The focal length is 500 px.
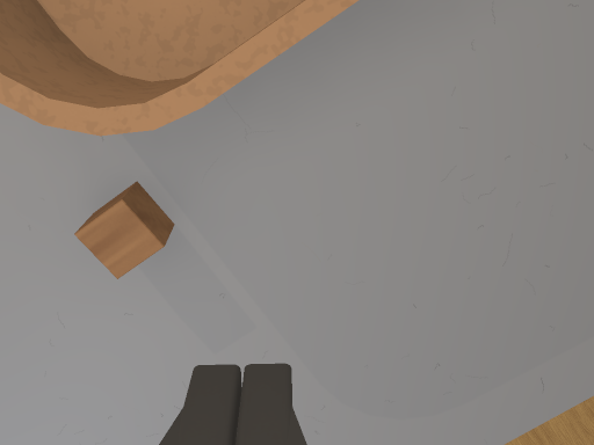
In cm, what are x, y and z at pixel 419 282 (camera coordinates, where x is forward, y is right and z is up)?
(21.2, 5.2, -2.5)

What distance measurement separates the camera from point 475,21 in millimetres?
175

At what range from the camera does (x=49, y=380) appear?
0.721 feet

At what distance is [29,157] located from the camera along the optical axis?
7.23 inches

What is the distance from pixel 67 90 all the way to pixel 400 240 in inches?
5.23

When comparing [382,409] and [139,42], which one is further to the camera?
[382,409]

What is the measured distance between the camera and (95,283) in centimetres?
20.4

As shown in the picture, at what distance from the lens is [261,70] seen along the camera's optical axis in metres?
0.177

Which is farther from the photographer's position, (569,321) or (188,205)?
(569,321)

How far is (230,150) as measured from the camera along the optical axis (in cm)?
18.7

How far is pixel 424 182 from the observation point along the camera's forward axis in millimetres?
196

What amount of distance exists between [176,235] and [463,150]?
0.381ft

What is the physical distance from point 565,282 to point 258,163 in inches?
5.57

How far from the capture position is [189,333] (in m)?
0.215

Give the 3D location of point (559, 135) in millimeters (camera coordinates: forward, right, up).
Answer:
(192, 101, 34)

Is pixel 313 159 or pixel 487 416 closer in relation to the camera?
pixel 313 159

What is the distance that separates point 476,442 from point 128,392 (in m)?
0.168
